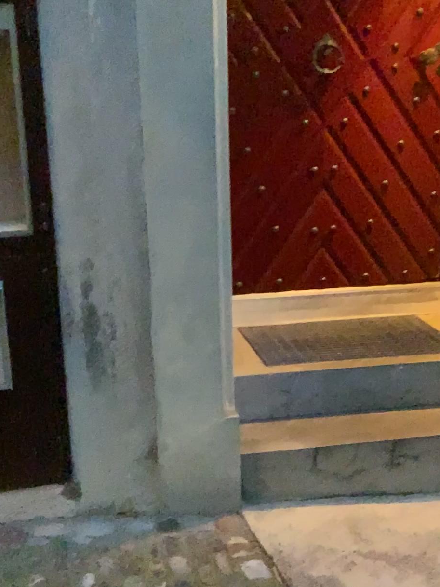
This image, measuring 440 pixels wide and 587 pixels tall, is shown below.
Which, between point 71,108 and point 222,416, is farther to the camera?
point 222,416

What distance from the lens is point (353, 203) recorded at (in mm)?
3386

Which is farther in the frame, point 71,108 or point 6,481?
point 6,481

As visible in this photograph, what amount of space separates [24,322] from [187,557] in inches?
33.3

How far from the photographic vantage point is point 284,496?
2.59 m

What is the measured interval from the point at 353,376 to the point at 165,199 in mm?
1053

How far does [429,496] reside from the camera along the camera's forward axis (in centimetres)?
267

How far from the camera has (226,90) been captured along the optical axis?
10.3 ft

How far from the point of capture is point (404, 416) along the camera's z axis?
2746mm

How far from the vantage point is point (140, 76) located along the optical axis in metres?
2.18

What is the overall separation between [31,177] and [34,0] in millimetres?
482

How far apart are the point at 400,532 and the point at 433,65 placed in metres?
1.95

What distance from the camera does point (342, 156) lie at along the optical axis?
333cm

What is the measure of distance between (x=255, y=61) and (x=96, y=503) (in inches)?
73.3

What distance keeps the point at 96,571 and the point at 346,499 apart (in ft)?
2.99

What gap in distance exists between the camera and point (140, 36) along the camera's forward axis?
2157 mm

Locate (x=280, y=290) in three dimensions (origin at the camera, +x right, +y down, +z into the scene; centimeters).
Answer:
(27, -2, 342)

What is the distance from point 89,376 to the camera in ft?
7.73

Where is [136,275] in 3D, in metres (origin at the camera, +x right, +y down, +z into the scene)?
(-0.25, -0.05, 2.31)

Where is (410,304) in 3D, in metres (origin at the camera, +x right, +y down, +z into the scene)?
(0.84, 0.05, 3.42)
